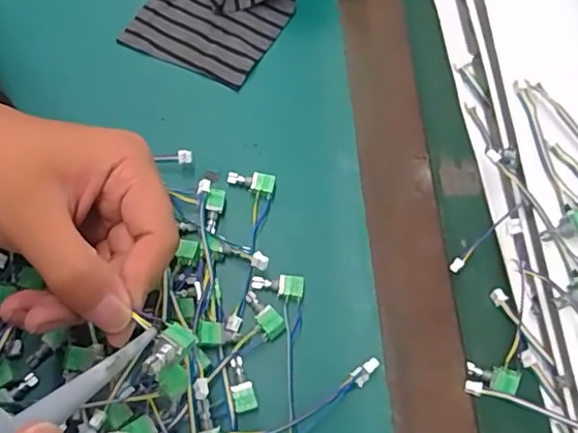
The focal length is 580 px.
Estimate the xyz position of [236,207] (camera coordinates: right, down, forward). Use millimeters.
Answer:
(-33, -6, 348)

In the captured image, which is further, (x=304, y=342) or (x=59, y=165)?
(x=304, y=342)

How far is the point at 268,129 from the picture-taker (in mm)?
368

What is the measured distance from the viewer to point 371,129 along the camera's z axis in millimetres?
372

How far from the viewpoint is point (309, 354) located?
31.2cm

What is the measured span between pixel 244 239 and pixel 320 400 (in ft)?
0.33

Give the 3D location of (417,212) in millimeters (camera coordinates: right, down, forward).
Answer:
(75, -3, 354)

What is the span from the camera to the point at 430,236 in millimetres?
349

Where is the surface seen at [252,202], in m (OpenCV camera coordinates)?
(-0.023, -0.009, 0.349)

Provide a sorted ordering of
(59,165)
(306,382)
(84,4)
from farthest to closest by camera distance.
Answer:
(84,4) → (306,382) → (59,165)

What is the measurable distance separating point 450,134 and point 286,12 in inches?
5.46

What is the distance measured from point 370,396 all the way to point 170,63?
244 millimetres

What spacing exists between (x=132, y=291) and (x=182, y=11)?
9.35 inches

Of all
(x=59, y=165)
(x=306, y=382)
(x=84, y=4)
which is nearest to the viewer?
(x=59, y=165)

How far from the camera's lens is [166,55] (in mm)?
385

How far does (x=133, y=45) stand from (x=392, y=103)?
177 mm

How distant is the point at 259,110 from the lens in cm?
37.3

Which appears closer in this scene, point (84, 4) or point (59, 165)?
point (59, 165)

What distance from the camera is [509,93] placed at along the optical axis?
350 millimetres

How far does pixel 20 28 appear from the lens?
1.318 ft

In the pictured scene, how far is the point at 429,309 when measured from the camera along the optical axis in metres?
0.33

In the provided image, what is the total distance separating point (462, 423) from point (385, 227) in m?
0.11
